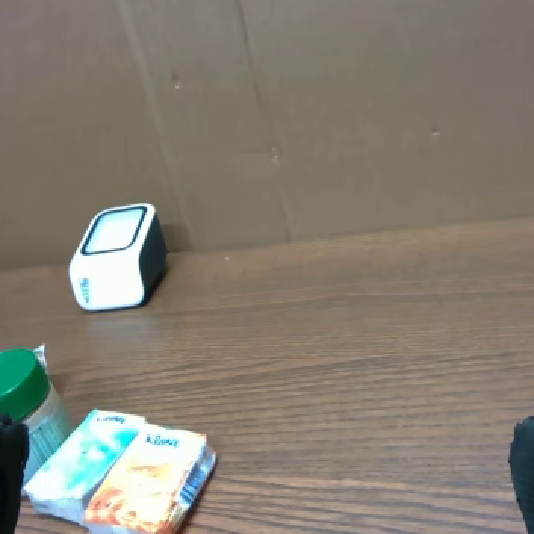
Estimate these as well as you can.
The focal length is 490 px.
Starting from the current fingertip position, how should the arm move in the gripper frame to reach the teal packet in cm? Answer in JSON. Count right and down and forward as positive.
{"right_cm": -13.8, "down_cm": 18.8, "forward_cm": 14.8}

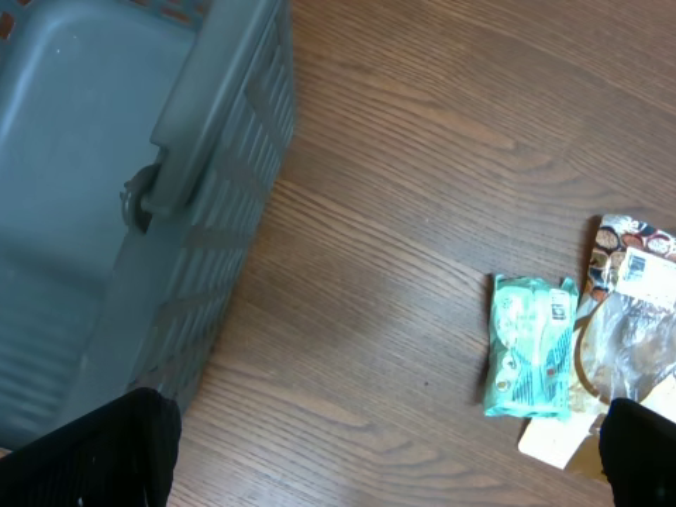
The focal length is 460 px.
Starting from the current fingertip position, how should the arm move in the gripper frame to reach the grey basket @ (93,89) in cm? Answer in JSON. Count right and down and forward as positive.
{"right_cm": -24.5, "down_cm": -3.0, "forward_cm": 33.2}

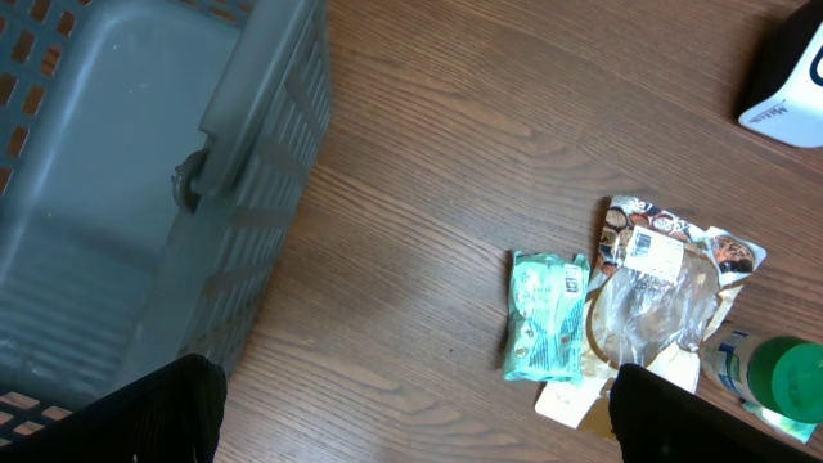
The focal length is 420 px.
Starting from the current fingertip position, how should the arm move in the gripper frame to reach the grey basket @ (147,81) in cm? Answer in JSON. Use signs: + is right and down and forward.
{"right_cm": -24.5, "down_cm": -3.0, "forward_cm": 33.2}

